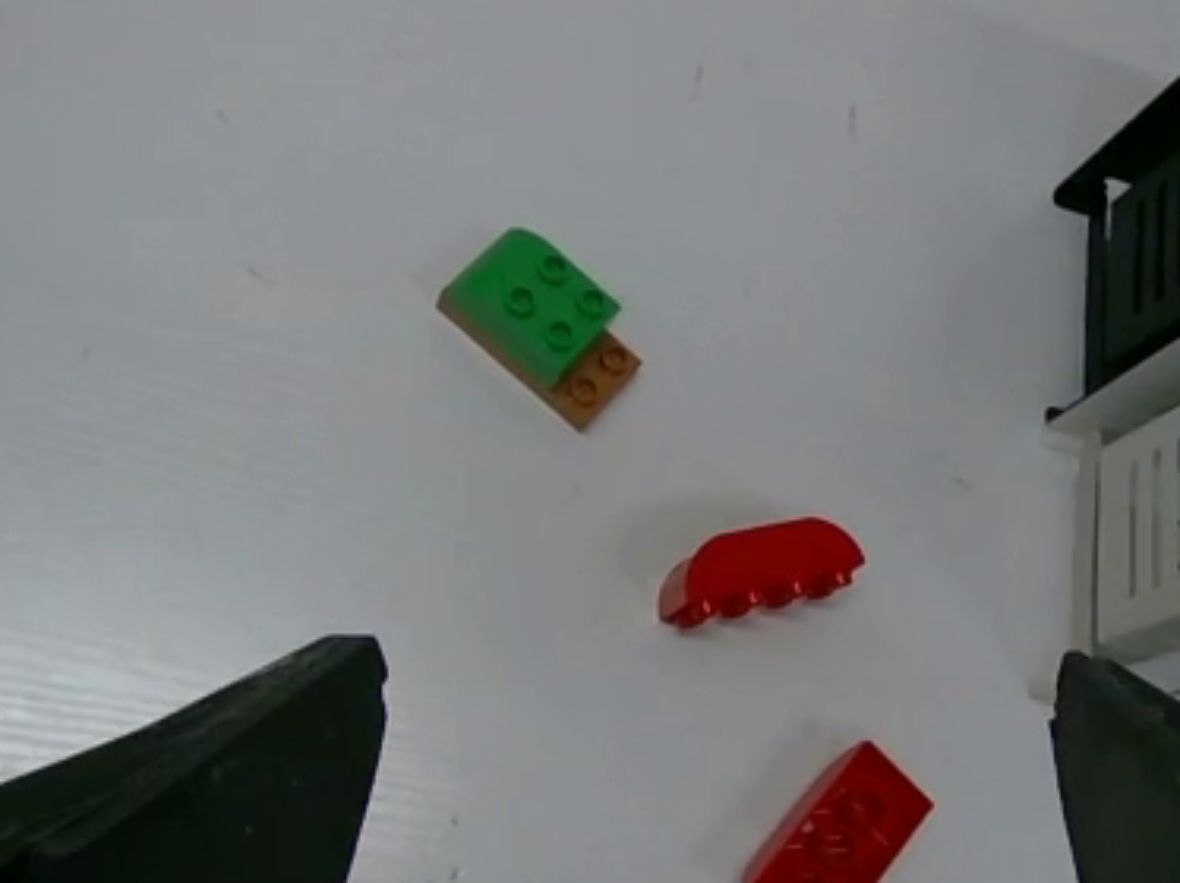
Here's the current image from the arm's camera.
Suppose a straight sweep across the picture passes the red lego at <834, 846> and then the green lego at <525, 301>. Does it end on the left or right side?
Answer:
left
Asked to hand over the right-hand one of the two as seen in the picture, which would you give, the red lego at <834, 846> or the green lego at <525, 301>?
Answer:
the red lego
